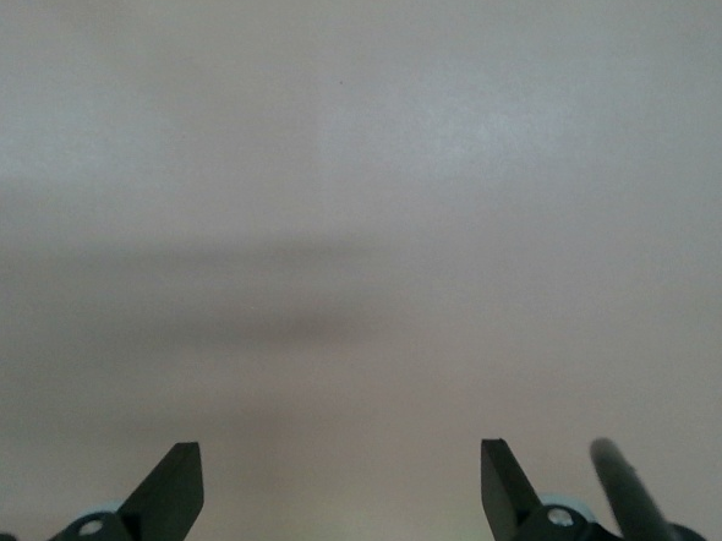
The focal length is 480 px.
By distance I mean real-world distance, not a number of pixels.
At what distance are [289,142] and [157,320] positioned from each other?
0.297 meters

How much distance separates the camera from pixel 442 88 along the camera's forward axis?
56.6 centimetres

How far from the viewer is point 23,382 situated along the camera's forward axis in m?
0.670

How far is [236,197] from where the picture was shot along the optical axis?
1.987 ft

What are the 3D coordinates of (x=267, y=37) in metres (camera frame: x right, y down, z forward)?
(-0.111, -0.278, 0.566)

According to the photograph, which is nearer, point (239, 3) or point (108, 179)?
point (239, 3)

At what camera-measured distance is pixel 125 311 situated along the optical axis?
0.643 metres

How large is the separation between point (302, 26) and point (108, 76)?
9.72 inches

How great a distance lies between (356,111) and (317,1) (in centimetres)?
13.3

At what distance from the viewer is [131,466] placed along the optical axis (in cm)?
68.8

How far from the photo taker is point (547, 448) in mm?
652

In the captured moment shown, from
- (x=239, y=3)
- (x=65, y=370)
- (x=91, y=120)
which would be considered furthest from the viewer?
(x=65, y=370)

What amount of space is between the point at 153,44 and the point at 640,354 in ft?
2.407

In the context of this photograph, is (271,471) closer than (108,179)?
No

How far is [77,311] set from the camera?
646 millimetres

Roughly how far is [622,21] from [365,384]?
548 mm

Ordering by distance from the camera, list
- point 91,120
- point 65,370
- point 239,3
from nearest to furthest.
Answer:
point 239,3 < point 91,120 < point 65,370

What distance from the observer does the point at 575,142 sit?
570 mm

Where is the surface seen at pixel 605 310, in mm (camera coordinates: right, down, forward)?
(320, 52, 608)

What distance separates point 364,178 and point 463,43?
19.6 cm

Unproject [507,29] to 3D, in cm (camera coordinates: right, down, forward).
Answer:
(17.2, -28.3, 55.0)

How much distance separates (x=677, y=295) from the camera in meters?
0.600
